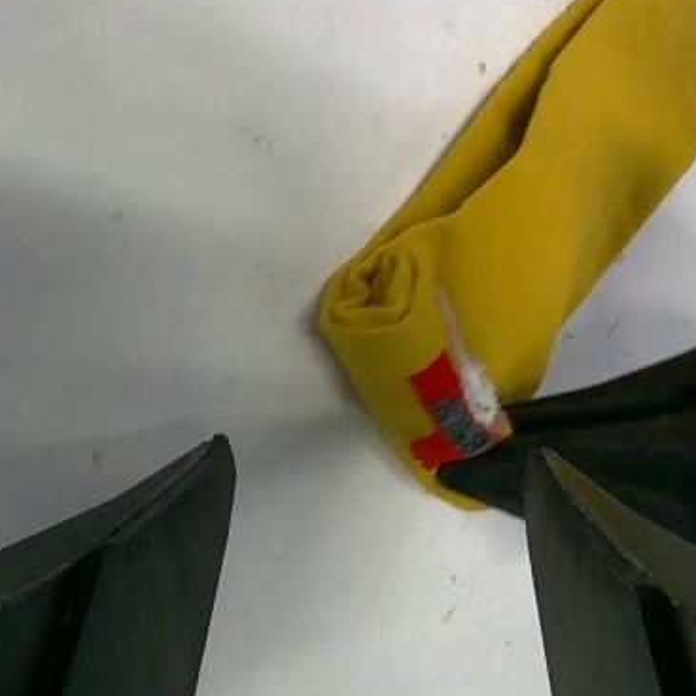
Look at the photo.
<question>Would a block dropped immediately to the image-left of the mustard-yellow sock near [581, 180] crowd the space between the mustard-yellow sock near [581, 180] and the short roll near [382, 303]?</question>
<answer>yes</answer>
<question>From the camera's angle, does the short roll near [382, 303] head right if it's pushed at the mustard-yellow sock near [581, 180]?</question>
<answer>yes</answer>
